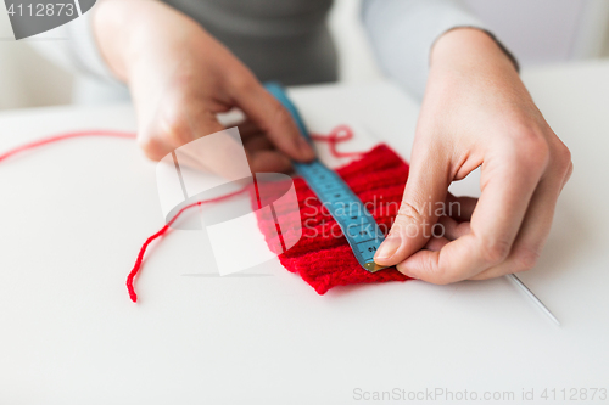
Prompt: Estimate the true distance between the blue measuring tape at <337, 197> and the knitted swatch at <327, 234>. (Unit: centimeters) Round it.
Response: Best guess: 4 cm.

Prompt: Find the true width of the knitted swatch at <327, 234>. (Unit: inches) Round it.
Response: Something like 4 in.

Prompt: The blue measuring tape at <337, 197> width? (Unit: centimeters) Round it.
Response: About 2 cm, judging by the image.

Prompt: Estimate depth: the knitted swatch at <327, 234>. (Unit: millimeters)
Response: Somewhere near 319 mm.

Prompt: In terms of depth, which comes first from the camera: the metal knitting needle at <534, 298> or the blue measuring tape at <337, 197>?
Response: The metal knitting needle.

